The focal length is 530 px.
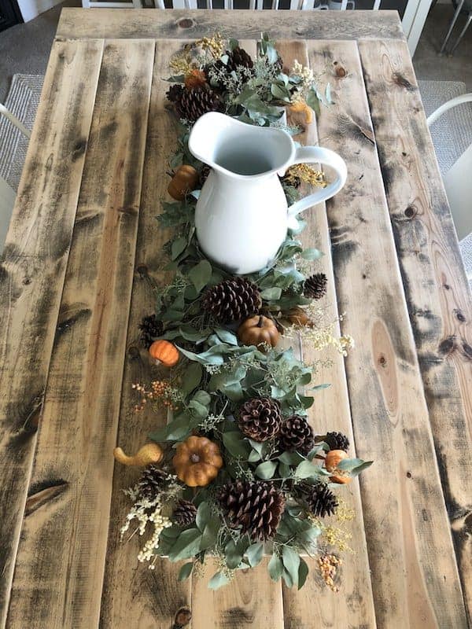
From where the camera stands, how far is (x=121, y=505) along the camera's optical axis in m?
0.78

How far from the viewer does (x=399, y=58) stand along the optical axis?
1293 mm

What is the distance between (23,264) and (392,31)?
42.2 inches

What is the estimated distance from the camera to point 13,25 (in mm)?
2398

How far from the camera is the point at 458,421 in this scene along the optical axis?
2.85 ft

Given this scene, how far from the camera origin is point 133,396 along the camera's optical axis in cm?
87

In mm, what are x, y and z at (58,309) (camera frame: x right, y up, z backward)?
(-316, 9, -945)

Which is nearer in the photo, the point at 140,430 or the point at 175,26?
the point at 140,430

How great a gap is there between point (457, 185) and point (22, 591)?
1.23 meters

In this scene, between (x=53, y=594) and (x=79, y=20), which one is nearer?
(x=53, y=594)

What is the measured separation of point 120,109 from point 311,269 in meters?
0.58

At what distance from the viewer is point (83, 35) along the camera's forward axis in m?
1.31

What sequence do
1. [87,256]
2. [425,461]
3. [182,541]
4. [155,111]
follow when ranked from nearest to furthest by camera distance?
[182,541], [425,461], [87,256], [155,111]

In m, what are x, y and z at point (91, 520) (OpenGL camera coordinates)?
(-0.21, -0.30, -0.77)

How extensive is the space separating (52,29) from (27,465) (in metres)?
2.24

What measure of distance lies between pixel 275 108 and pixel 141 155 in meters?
0.30

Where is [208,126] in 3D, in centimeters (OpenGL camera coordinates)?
(-4, 26, -72)

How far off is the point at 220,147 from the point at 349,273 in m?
0.38

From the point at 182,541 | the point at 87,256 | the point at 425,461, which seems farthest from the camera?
the point at 87,256

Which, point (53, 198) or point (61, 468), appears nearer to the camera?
point (61, 468)

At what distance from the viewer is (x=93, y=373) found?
882mm

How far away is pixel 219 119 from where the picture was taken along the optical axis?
0.73 m

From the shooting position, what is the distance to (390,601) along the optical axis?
29.1 inches
